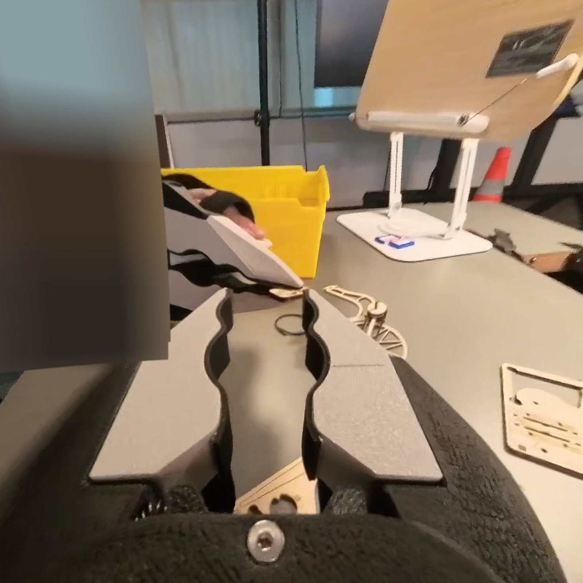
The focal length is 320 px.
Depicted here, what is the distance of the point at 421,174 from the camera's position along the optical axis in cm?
256.9

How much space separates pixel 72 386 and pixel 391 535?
28.4cm

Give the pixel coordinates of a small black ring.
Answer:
(289, 325)

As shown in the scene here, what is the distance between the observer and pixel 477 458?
0.218 feet

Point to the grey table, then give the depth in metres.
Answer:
(464, 311), 0.353 metres

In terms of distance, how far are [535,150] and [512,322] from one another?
1.65 meters

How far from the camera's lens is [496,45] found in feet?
1.32

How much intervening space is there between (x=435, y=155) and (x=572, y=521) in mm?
2714

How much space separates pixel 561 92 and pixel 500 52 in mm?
96

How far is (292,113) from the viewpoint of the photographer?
2607 mm

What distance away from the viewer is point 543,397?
243 millimetres

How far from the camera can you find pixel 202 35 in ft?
7.55

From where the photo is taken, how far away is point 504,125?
1.259ft

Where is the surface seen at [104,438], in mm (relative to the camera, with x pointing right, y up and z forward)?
(-42, -33, 64)

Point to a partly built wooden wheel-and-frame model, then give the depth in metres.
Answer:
(371, 321), 0.289 metres

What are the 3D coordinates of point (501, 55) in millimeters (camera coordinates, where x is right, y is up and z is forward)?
(225, 252, 395)

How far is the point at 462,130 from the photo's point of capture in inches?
16.21

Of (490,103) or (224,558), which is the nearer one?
(224,558)
